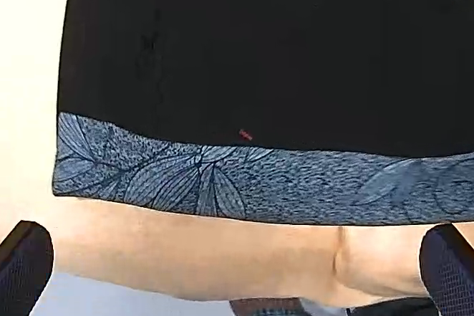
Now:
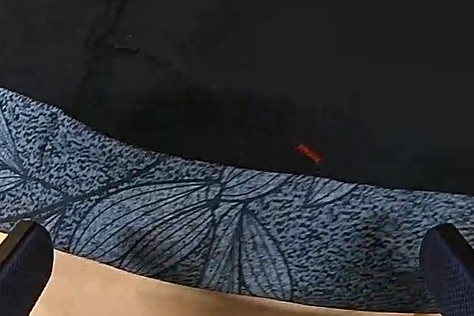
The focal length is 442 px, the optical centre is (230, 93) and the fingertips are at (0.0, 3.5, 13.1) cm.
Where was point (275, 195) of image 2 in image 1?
[229, 157]
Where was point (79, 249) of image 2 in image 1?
[129, 197]
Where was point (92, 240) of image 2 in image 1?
[136, 191]
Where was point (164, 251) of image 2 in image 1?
[175, 193]
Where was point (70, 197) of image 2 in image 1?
[122, 170]
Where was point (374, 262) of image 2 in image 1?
[288, 191]
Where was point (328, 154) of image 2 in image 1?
[255, 133]
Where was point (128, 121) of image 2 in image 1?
[151, 126]
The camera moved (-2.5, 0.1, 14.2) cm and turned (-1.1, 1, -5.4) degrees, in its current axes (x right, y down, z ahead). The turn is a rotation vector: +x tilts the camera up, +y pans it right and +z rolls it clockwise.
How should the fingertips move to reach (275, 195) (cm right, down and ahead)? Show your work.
Match in image 1: (229, 157)
Lens distortion: small
With the camera's turn undone = (229, 157) rotated by (1.1, -1, 5.4) degrees = (216, 148)
Disparity in x = 216 - 275 = -59 px
Pixels from centre = 216 - 230 = -14 px
Depth = (focal length · move right - pixels from centre · move ahead) / disparity = (442 · (-2.5) - (-14) · 14.2) / (-59) = (-1105 - (-198.8)) / (-59) = -906.2 / (-59) = 15.4 cm
Right of the camera = (x - centre x) · depth / focal length = (275 - 230) · 15.4 / 442 = 1.6 cm
Down from the camera = (y - centre y) · depth / focal length = (195 - 93) · 15.4 / 442 = 3.6 cm
From the fingertips = (right, down, depth) - fingertips = (1.6, 3.6, 15.4) - (0.0, 3.5, 13.1) = (1.6, 0.1, 2.3) cm
If I closed now, would that point be between the fingertips? no
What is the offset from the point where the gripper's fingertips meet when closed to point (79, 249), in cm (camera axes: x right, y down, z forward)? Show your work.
Match in image 1: (129, 197)
Lens distortion: too large to triangulate
Depth ≈ 15.3 cm
Right of the camera ≈ -5.7 cm
Down from the camera ≈ 5.9 cm
From the fingertips = (right, down, depth) - fingertips = (-5.7, 5.9, 15.3) - (0.0, 3.5, 13.1) = (-5.7, 2.4, 2.2) cm
If I closed now, would that point be between the fingertips? no
